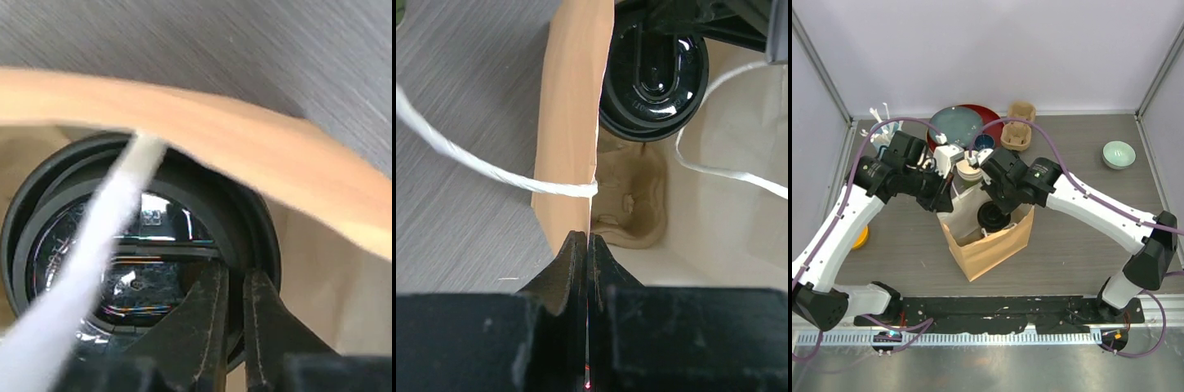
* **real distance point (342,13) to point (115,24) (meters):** 0.138
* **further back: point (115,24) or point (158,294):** point (115,24)
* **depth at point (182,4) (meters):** 0.304
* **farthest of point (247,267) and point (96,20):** point (96,20)
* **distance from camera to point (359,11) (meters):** 0.300
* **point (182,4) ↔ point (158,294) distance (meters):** 0.213
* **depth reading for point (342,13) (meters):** 0.301
